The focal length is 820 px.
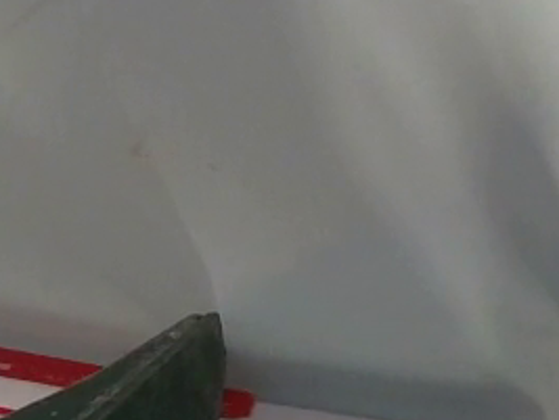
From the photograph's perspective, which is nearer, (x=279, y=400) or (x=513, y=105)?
(x=513, y=105)

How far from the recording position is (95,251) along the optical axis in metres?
0.157

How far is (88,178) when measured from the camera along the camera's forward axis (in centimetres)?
15.4

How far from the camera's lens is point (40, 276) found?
16.0 centimetres

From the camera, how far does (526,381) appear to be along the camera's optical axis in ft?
0.485

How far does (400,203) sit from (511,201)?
20 millimetres

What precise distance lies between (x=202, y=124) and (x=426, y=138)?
39 mm

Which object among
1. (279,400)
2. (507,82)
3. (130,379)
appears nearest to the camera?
(130,379)

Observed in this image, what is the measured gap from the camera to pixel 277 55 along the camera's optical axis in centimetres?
14.2

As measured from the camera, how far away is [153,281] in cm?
15.6

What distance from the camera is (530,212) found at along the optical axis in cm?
14.0

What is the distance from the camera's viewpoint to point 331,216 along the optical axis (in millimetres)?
147

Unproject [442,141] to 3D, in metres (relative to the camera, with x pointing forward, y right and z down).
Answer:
(0.140, 0.028, -0.012)

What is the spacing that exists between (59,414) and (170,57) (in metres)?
0.067

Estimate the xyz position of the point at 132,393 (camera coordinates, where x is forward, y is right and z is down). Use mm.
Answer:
(109, -18, 24)

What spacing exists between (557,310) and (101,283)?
8.4 cm

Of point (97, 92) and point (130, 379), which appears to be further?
point (97, 92)

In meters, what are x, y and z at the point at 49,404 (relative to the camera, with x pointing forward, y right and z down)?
(0.107, -0.028, 0.024)

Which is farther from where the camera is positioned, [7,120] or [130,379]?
[7,120]

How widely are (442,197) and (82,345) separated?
0.074m

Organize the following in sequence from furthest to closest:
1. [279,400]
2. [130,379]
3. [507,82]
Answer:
[279,400] > [507,82] > [130,379]

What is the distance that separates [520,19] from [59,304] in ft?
0.323

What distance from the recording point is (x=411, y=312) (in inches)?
5.86
